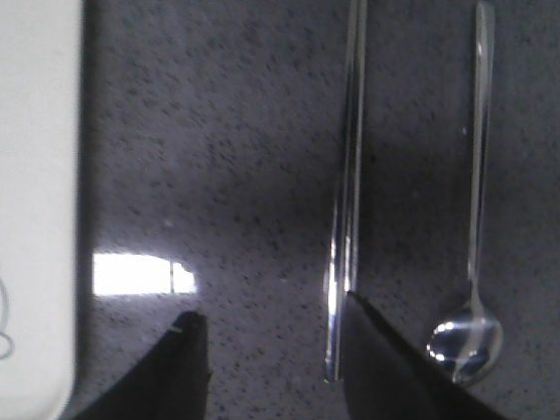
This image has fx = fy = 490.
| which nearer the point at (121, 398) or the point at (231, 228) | point at (121, 398) |
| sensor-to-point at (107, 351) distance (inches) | 9 |
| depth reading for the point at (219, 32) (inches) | 9 |
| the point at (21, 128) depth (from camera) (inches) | 8 |
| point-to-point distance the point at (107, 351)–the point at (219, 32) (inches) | 6 |
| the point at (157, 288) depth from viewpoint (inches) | 9 |
